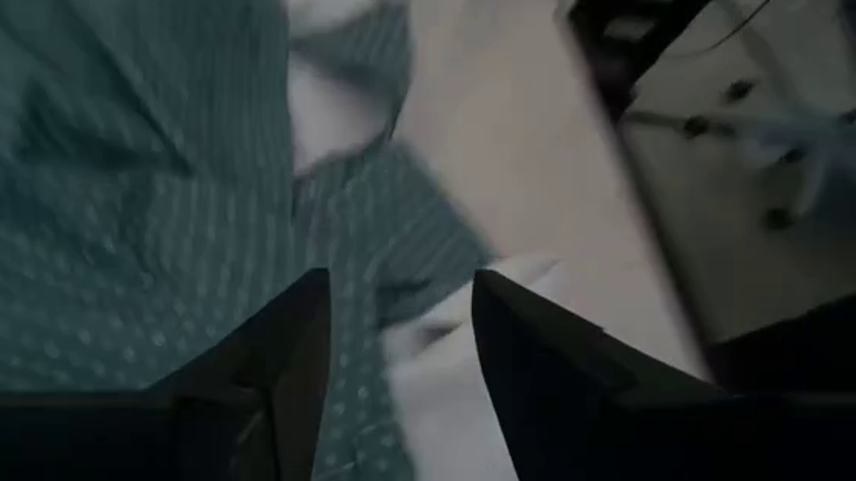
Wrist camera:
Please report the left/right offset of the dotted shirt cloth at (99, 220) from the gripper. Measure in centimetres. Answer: 11.5 centimetres to the left
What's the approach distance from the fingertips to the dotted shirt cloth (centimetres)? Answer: about 8.2 centimetres
